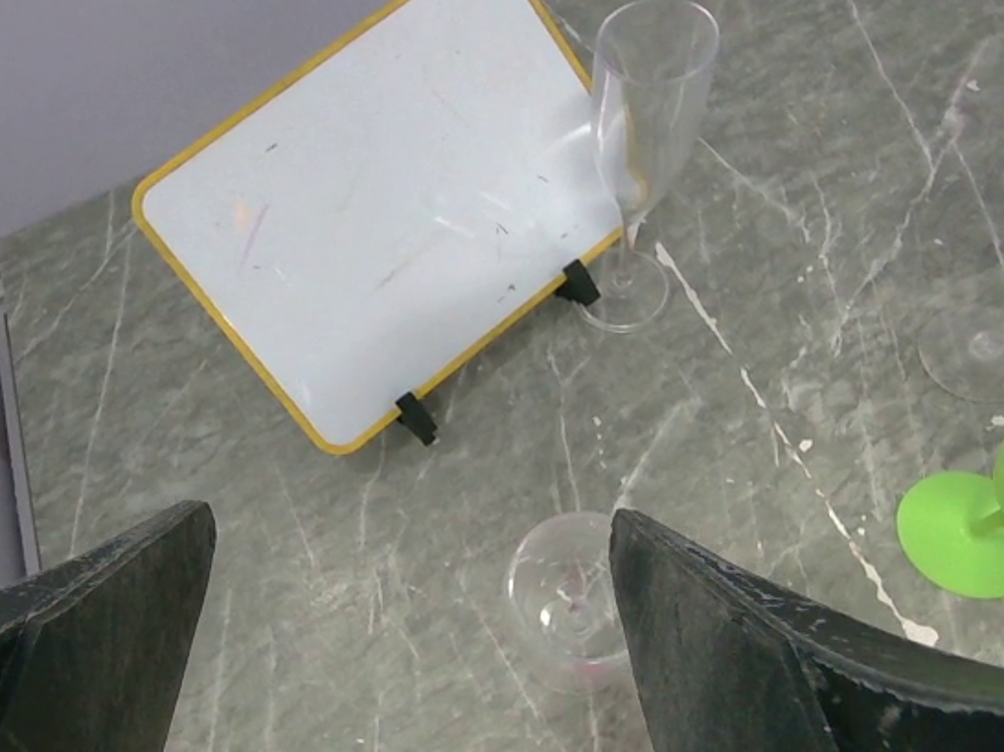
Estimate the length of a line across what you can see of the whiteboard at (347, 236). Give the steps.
Actual size ~ 29.8 cm
Endpoints: (226, 334), (572, 57)
Apparent size = sqrt((572 - 226)**2 + (334 - 57)**2) = 443 px
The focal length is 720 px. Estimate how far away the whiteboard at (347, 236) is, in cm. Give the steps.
Distance = focal length * actual size / apparent size = 720 * 29.8 / 443 = 48.4 cm
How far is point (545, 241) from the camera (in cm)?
49.1
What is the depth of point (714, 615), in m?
0.10
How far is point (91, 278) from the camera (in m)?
0.61
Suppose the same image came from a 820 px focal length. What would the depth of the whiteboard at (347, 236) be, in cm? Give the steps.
Distance = focal length * actual size / apparent size = 820 * 29.8 / 443 = 55.2 cm
